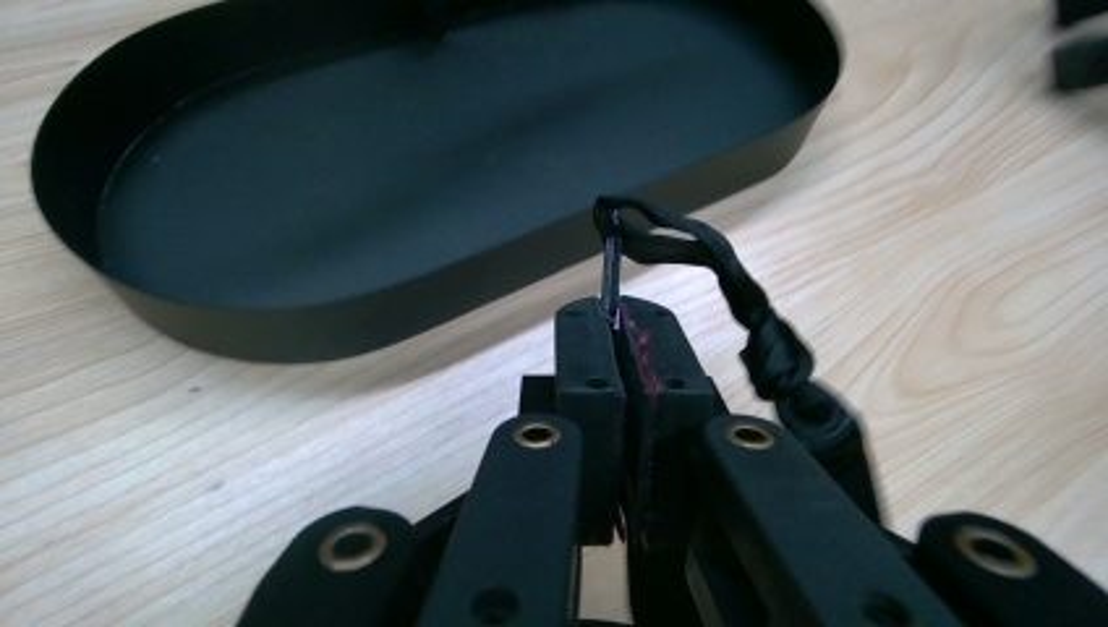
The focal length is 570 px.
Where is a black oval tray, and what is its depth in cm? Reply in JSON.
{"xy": [320, 165], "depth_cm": 21.0}
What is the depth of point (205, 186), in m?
0.20
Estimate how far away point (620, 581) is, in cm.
14.2
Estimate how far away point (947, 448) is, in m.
0.17
